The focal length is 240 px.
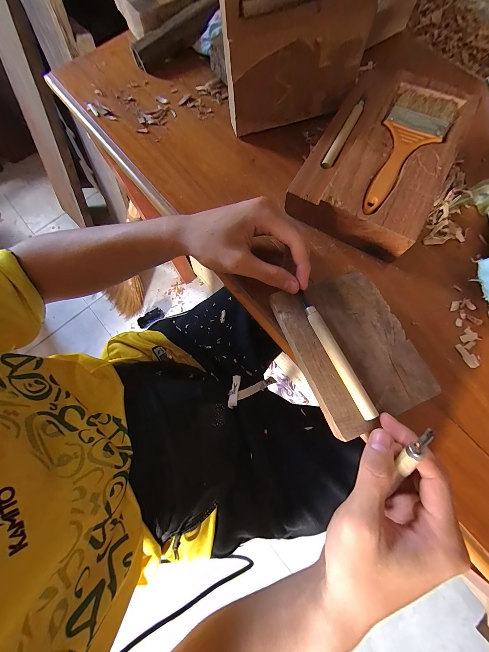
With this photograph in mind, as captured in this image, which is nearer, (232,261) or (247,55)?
(232,261)

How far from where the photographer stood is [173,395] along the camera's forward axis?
322 mm

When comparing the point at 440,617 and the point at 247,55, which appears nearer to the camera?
the point at 247,55

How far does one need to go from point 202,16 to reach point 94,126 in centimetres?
23.1

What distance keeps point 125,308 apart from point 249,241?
940mm

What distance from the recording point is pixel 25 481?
194 mm

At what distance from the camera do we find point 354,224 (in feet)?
0.849

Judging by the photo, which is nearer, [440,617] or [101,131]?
[101,131]

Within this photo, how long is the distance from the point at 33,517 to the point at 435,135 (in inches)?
20.88

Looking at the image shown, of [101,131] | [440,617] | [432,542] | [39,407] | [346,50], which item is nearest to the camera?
[432,542]

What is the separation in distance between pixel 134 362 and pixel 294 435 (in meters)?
0.275

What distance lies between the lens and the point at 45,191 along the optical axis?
120.8cm

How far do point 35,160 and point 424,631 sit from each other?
231.2 centimetres

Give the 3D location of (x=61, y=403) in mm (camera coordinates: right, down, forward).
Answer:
(-200, 85, 260)

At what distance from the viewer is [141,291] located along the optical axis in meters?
1.012

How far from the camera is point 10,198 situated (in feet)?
3.996

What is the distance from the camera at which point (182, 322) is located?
1.401 feet

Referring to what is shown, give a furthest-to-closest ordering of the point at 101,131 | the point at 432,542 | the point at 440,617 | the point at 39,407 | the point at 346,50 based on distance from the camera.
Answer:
the point at 440,617, the point at 101,131, the point at 346,50, the point at 39,407, the point at 432,542

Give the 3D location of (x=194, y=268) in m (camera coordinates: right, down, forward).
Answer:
(-0.208, -0.241, 0.996)

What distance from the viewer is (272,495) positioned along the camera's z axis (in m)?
0.336

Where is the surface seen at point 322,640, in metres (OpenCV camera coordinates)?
(0.054, 0.217, 0.164)

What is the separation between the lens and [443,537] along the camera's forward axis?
5.88 inches

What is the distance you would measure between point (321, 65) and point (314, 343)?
1.075 feet
